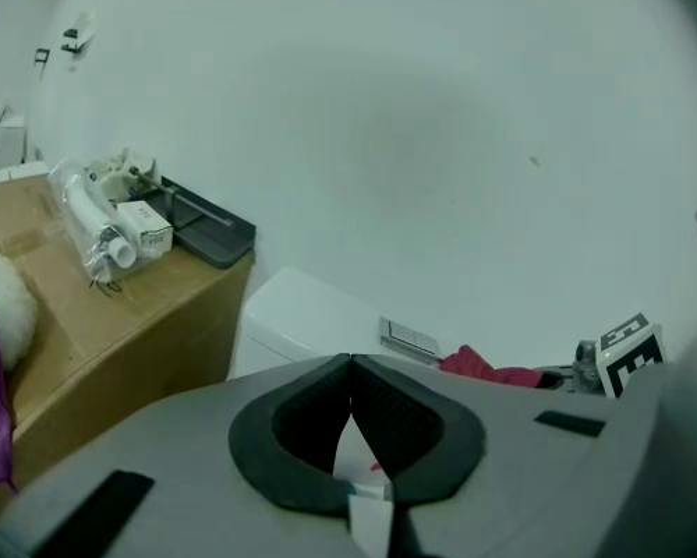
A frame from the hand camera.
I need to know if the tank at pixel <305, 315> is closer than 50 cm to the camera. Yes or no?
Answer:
Yes.
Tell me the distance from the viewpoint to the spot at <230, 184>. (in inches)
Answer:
Approximately 13.9 in.
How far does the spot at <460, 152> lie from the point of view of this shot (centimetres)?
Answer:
Roughly 28.0 cm from the viewpoint.
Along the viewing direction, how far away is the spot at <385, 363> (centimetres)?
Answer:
Maybe 10.3 cm.
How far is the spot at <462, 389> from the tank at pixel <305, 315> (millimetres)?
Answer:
I'd say 186 mm.
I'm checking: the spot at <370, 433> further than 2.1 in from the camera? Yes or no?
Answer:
Yes.
